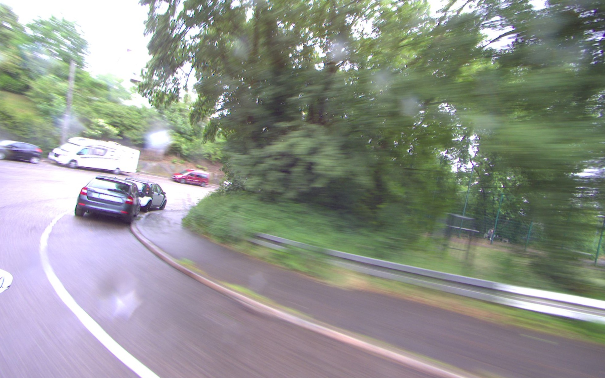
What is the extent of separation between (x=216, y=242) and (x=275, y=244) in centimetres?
226

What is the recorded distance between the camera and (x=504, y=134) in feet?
17.7

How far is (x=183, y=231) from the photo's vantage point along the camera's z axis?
10890mm

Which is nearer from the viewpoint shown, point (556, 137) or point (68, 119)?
point (556, 137)

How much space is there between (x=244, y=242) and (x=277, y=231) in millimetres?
968

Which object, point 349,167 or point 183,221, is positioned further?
point 183,221

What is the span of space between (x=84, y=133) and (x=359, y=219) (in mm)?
37066

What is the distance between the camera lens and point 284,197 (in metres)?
9.23

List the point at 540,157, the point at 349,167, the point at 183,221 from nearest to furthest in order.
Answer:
1. the point at 540,157
2. the point at 349,167
3. the point at 183,221

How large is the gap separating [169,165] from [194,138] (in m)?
5.87

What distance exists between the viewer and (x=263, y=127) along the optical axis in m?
10.0

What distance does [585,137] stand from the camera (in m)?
4.93

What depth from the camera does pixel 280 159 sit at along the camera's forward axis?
911cm

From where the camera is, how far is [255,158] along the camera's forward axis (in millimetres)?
9354

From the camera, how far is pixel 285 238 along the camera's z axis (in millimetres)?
7445

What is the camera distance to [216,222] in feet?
30.6

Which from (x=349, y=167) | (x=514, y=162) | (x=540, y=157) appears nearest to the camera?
(x=540, y=157)

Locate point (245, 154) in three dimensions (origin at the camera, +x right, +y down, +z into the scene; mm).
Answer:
(-2144, -1518, 11536)

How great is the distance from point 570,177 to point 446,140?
360 centimetres

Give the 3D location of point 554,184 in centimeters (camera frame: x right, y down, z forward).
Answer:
(471, -23, 585)

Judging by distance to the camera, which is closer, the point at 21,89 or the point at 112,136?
the point at 112,136

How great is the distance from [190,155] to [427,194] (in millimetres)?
40997

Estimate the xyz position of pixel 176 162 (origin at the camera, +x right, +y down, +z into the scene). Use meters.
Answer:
(-17.55, -4.63, 42.84)
